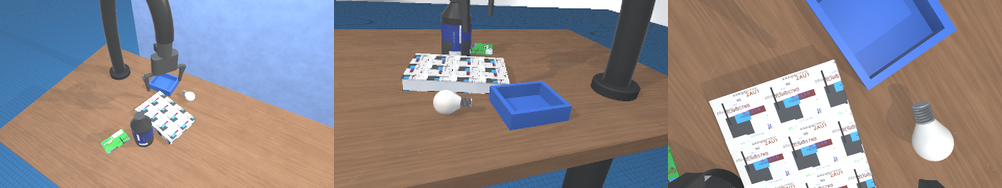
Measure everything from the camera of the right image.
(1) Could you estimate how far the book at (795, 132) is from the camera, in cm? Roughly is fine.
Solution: 20 centimeters.
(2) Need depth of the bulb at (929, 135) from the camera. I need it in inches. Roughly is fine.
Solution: 7 inches.
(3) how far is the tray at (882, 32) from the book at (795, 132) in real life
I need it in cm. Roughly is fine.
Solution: 13 centimeters.
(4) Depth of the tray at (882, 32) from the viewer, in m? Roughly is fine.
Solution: 0.20 meters.
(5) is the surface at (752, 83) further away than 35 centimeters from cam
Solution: No.
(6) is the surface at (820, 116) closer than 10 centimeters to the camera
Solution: No.
